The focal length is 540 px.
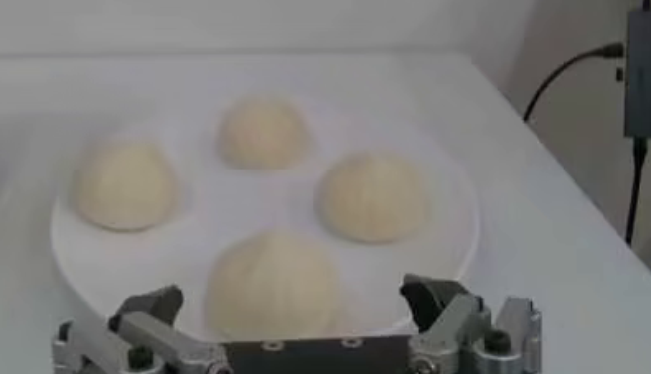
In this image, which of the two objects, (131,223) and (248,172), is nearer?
(131,223)

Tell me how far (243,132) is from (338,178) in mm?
113

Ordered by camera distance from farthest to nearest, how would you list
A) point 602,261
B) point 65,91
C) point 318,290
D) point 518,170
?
point 65,91, point 518,170, point 602,261, point 318,290

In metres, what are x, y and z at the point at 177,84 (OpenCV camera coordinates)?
(-0.180, -0.123, 0.637)

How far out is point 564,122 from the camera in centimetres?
78.8

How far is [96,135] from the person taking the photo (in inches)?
20.65

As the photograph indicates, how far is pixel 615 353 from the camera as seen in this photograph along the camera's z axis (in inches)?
13.80

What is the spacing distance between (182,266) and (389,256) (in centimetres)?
14.6

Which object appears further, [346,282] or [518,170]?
[518,170]

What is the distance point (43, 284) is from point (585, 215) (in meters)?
0.425

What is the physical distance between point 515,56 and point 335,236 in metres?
0.455

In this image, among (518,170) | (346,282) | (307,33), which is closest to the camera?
(346,282)

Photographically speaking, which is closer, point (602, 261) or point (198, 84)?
point (602, 261)

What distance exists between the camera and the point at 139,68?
0.670 m

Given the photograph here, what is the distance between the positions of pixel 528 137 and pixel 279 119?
272 mm

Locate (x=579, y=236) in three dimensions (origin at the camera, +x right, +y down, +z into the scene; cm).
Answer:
(19.6, 3.8, 44.9)

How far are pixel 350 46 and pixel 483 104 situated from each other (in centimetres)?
18.3

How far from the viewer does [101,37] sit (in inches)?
26.07

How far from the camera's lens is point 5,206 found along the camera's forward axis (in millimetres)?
421

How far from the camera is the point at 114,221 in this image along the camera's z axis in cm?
39.6

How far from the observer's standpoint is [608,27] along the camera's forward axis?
717 mm

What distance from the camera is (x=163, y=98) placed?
1.981 ft

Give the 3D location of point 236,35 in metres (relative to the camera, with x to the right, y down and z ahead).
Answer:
(-0.115, -0.194, 0.681)
